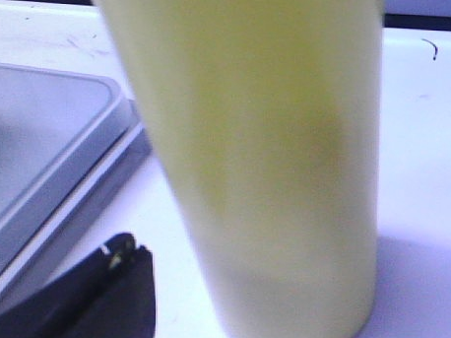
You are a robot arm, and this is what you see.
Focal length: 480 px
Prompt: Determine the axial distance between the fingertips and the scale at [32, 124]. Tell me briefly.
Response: 119 mm along the approach axis.

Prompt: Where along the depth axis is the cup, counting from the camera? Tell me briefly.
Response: Depth: 82 mm.

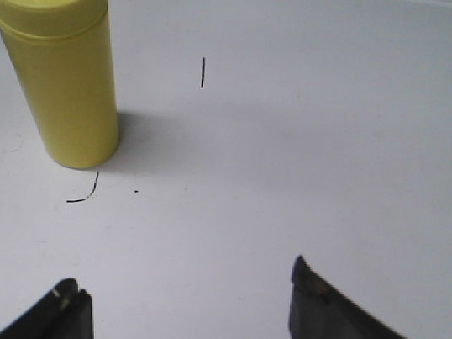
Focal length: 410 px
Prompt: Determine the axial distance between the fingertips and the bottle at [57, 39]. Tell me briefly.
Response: 138 mm along the approach axis.

